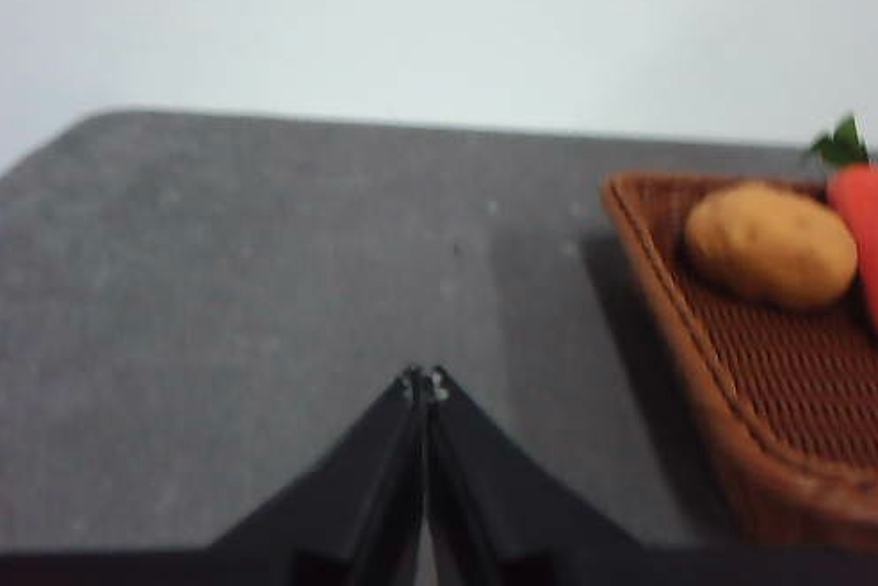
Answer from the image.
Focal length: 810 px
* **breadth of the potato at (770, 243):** 6.4 cm
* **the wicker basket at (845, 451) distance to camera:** 34.6 cm
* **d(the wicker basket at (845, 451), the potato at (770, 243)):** 12.7 cm
